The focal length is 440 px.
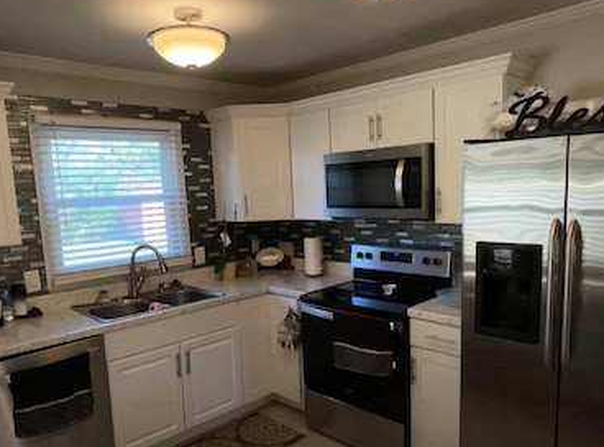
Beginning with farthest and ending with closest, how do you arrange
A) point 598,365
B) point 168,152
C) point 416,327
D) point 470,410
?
point 168,152 > point 416,327 > point 470,410 > point 598,365

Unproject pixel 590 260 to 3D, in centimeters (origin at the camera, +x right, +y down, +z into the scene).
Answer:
(110, 14, 157)

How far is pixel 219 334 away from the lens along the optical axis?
297cm

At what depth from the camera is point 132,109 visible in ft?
10.5

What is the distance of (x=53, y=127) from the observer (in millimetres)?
2892

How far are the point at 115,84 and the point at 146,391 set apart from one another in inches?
81.1

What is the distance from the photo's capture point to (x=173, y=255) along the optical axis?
3.46 meters

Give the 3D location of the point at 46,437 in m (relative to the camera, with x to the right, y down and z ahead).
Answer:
(-1.26, 1.07, 2.33)

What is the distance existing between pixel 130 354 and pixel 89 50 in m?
1.80

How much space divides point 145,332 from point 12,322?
73cm

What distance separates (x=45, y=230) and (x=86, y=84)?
1003mm

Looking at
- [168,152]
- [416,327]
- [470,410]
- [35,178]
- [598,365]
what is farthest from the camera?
[168,152]

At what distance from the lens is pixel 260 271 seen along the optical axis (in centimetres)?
378

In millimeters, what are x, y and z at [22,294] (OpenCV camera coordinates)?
(-1631, 413, 2725)

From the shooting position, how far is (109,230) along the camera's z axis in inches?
124

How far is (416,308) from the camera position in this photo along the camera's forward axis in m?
2.34

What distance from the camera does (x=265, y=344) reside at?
3202 mm

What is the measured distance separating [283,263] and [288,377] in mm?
994

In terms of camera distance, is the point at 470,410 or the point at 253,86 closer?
the point at 470,410

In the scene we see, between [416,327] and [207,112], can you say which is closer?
[416,327]

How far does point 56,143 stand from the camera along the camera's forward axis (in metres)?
2.91

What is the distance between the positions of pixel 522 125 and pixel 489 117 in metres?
0.19
